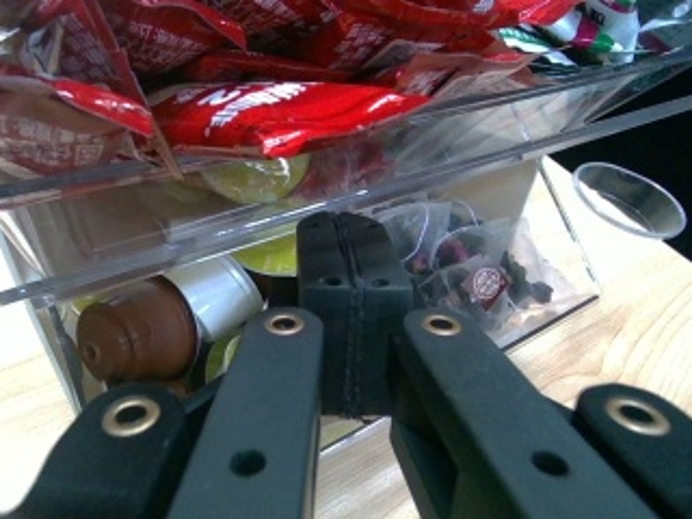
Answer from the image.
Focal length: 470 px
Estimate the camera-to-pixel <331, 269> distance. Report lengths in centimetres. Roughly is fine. 10 centimetres.
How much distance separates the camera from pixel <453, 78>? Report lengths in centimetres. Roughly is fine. 8 centimetres.
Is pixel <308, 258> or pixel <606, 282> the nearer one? Pixel <308, 258>.
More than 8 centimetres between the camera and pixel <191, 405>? No.
